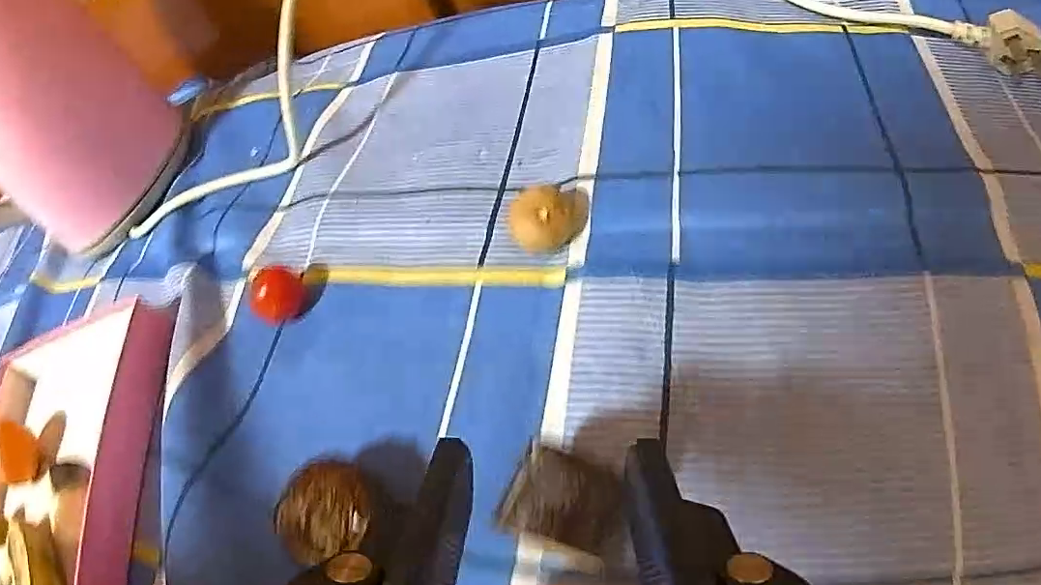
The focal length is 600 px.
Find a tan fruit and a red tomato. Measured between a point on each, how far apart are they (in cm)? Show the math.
Tan fruit: pixel (543, 217), depth ≈ 22.3 cm
Red tomato: pixel (275, 291), depth ≈ 23.9 cm
Offset in the image plane ≈ 11.9 cm
Depth offset = 23.9 − 22.3 = 1.6 cm
Total distance = √(offset in the image plane² + depth offset²) = √(11.9² + 1.6²) = 12.0 cm
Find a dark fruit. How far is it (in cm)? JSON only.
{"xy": [324, 509], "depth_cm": 17.2}
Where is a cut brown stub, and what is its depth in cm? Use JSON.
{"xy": [561, 497], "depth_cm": 14.7}
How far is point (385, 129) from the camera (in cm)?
31.2
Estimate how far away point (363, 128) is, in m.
0.319
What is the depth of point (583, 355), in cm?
20.5
